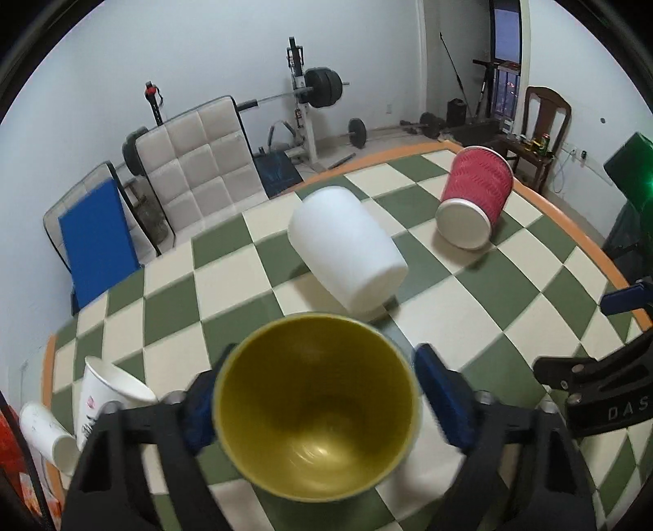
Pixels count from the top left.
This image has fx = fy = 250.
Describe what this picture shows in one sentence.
A robot gripper is at a yellow bowl on a green and cream checkered tabletop with several cups, in a room with chairs and weightlifting equipment behind it.
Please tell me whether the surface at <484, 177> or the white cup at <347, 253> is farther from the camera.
The surface at <484, 177> sits farther back.
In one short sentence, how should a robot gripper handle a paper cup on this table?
Grip it gently around the sides so that it isn't crushed.
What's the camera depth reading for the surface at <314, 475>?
That's 9 cm.
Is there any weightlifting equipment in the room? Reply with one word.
Yes
